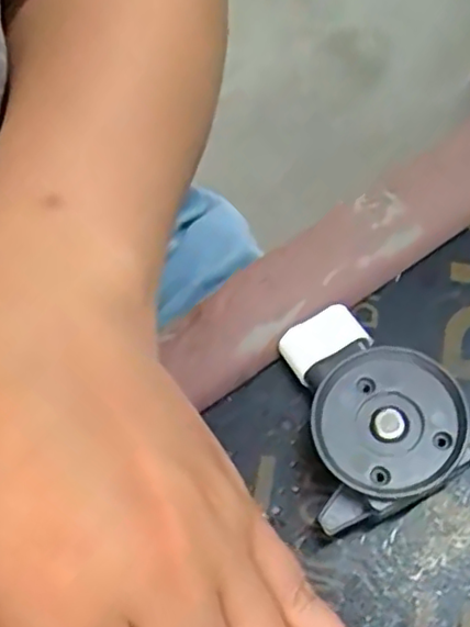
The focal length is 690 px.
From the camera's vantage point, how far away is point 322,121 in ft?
4.58

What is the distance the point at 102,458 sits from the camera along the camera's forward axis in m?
0.15

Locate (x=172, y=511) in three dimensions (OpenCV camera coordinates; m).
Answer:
(-0.013, 0.042, 0.143)

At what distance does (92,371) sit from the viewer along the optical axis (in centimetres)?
16.6

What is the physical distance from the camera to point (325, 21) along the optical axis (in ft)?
4.59

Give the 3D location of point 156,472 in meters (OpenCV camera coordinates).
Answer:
(-0.017, 0.035, 0.149)

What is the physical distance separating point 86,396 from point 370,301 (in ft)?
0.36

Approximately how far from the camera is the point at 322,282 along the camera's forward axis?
0.23m

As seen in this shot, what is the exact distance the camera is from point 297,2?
4.830 ft

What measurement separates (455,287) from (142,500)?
0.457 feet

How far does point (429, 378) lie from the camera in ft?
0.61

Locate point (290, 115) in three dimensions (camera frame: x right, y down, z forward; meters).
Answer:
(0.118, -0.374, 1.463)

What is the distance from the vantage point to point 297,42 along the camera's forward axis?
4.771ft

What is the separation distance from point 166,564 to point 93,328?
0.206ft

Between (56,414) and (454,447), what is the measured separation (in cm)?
10.3

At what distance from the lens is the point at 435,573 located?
18.9 centimetres

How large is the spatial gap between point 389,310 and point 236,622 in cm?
12.3
